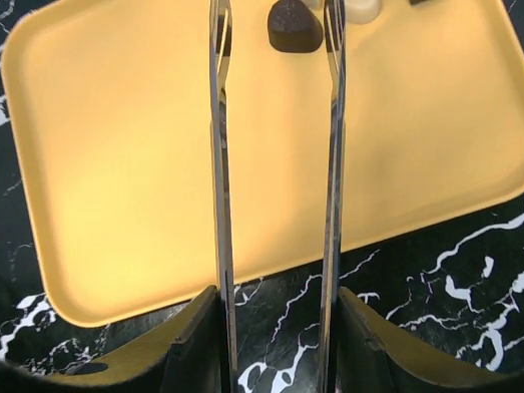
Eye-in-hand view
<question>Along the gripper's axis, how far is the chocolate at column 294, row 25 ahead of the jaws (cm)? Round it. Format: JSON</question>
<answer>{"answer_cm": 16}</answer>
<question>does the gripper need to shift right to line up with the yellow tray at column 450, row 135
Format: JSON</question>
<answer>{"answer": true}</answer>
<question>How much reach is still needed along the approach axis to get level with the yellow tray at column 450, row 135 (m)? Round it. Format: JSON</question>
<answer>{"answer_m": 0.10}</answer>
